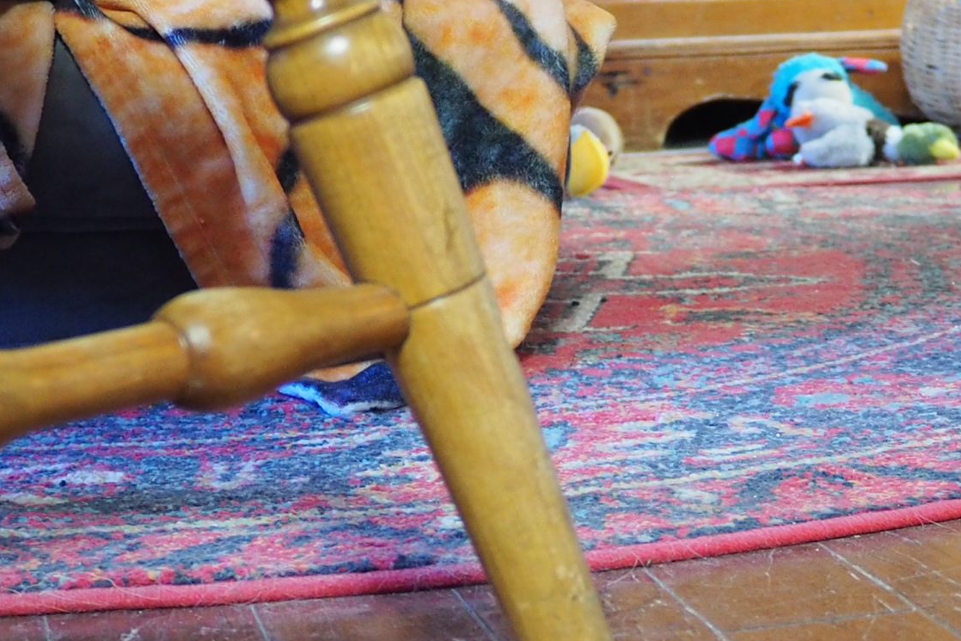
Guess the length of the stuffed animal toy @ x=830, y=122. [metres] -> 0.281 metres.
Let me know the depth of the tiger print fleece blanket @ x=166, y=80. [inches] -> 60.4 inches.
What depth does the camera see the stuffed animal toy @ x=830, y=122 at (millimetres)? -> 2640 millimetres.
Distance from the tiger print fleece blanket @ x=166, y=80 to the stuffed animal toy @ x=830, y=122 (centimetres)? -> 125.8 centimetres.
